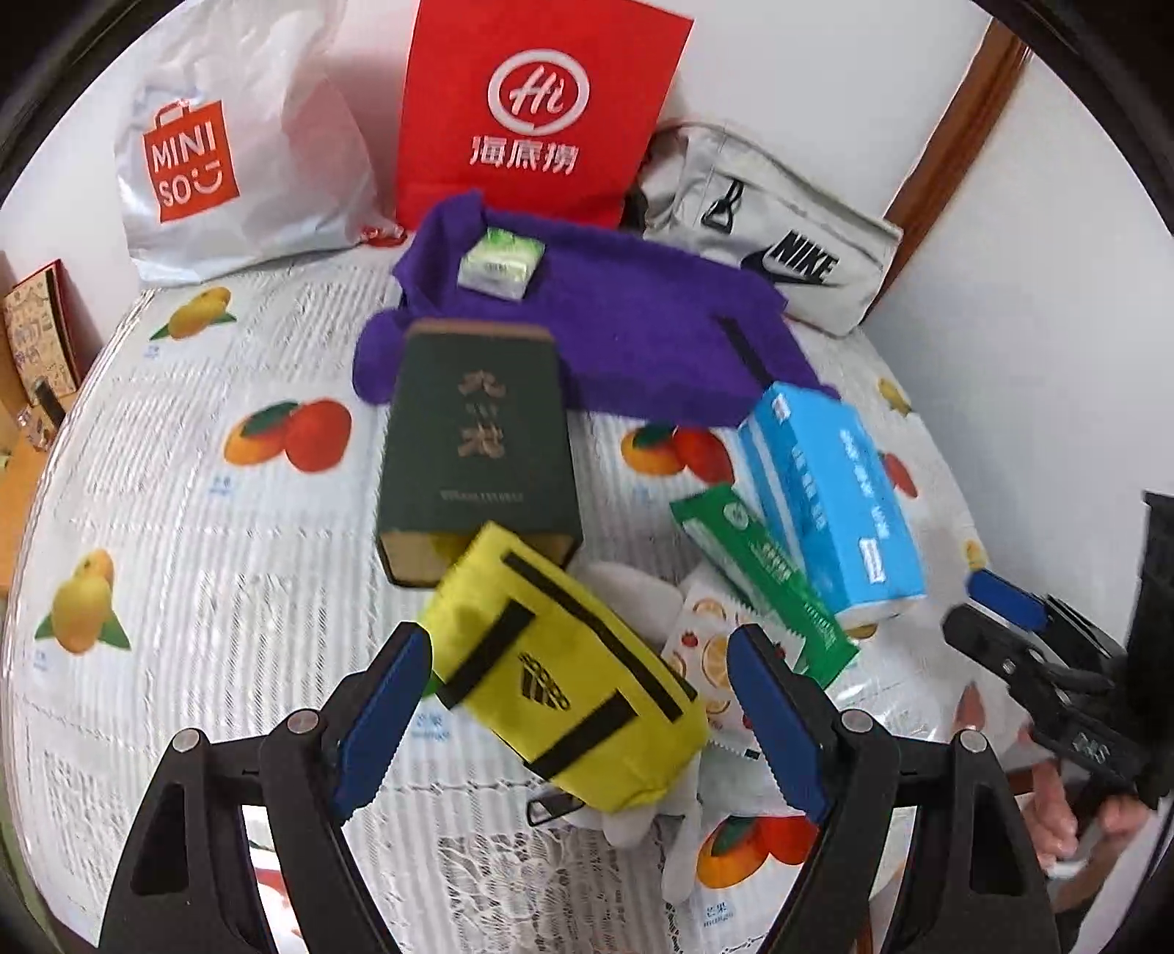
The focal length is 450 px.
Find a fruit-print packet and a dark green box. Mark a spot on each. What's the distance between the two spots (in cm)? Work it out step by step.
Fruit-print packet: at (705, 639), depth ≈ 18.4 cm
Dark green box: at (478, 456), depth ≈ 17.3 cm
Offset in the image plane ≈ 12.1 cm
Depth offset = 18.4 - 17.3 = 1.1 cm
Total distance = √(offset in the image plane² + depth offset²) = √(12.1² + 1.1²) = 12.1 cm
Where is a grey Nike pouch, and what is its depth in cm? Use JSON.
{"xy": [771, 221], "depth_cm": 36.5}
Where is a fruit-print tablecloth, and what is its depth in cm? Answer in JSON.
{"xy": [221, 558], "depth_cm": 17.5}
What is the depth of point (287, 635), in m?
0.171
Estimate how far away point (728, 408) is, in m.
0.297
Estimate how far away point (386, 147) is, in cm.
29.1
